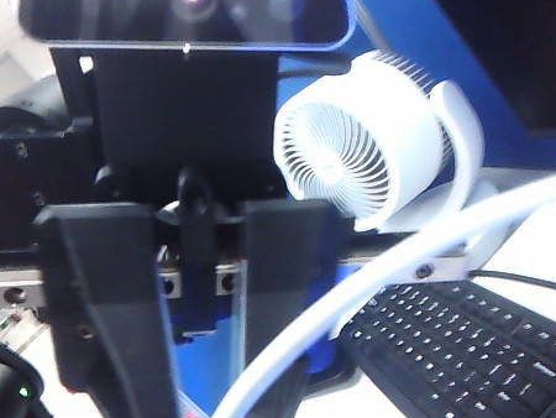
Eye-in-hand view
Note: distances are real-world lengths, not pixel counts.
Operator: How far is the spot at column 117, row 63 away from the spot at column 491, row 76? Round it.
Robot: approx. 43 centimetres
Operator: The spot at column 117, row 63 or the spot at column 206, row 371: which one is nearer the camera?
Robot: the spot at column 117, row 63
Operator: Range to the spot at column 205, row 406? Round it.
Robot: approx. 80 centimetres
